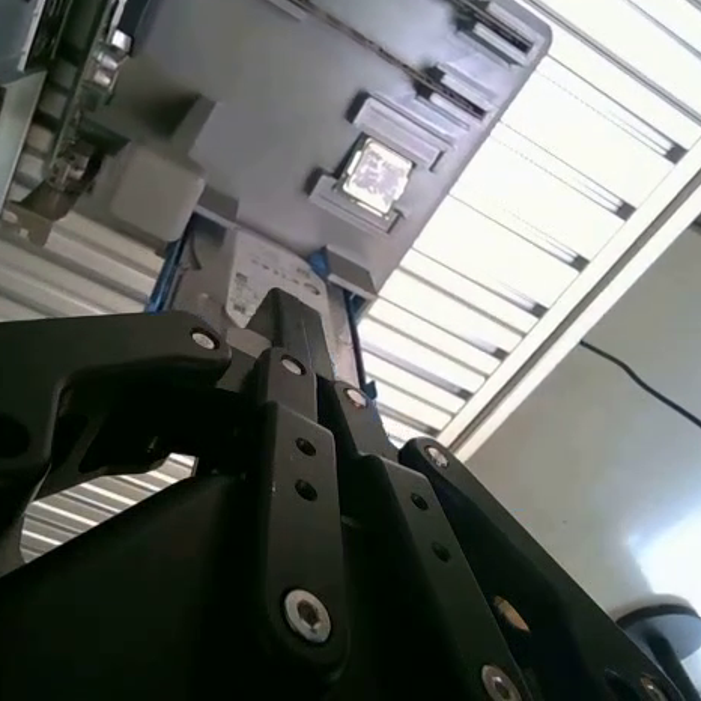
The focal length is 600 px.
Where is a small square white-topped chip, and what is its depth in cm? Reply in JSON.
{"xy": [379, 173], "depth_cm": 33.5}
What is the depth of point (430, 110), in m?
0.322
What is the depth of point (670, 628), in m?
1.809
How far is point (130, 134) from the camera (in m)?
0.333
